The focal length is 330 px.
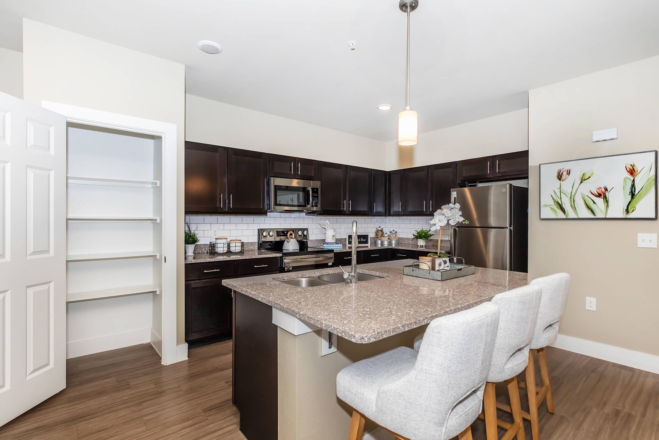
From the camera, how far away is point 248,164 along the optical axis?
383 centimetres

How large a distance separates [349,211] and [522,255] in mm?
2294

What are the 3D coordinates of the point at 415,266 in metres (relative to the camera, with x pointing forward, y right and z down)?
(2.33, 0.61, 0.33)

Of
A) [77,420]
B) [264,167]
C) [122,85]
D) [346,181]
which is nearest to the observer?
[77,420]

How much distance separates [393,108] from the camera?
404cm

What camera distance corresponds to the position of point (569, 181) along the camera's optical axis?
3199mm

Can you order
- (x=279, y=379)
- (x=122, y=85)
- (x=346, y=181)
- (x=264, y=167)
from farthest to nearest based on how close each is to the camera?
(x=346, y=181), (x=264, y=167), (x=122, y=85), (x=279, y=379)

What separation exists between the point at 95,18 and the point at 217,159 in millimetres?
1533

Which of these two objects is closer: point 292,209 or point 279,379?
point 279,379

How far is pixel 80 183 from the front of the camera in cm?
301

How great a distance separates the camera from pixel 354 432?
4.54 feet

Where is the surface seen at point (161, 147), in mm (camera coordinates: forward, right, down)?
(2938, -1501, -646)

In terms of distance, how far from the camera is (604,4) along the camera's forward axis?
2.10 meters

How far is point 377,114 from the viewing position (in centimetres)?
427

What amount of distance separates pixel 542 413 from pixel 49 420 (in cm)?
319

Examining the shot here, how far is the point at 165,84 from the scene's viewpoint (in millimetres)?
2893

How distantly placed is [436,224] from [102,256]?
9.37 feet

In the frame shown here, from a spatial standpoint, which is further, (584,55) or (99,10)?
(584,55)

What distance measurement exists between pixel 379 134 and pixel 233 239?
2.83 m

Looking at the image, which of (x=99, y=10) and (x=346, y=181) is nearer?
(x=99, y=10)

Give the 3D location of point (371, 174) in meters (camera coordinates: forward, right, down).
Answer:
(5.20, 0.67, -0.72)

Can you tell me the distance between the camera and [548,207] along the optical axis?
3354 mm

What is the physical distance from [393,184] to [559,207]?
2.44 meters
